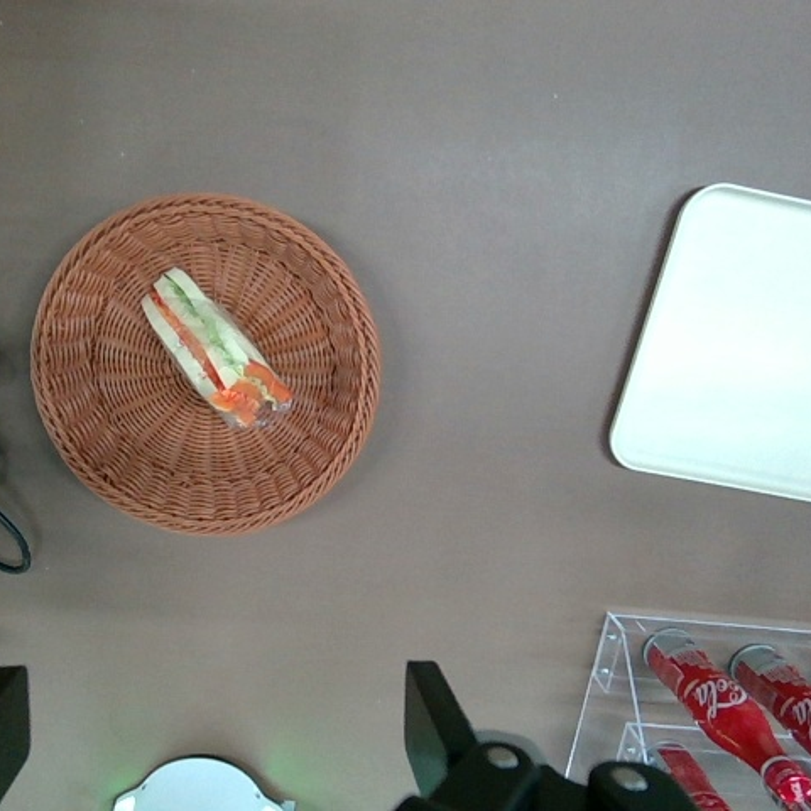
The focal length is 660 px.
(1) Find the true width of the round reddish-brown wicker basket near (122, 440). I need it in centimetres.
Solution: Maybe 29.3 cm.
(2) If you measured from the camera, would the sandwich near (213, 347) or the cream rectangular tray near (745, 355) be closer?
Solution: Looks like the sandwich.
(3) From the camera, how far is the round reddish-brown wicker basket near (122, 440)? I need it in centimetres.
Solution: I'd estimate 60.3 cm.
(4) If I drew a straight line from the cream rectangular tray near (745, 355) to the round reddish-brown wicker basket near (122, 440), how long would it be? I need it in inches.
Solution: About 22.9 in.
